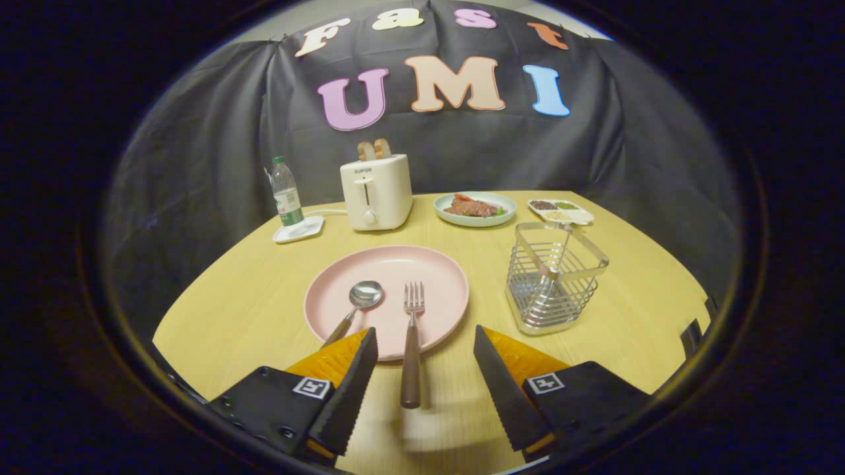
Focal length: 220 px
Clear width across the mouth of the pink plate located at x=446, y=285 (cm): 19.6
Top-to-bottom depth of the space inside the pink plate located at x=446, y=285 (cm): 2.5
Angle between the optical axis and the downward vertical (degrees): 61
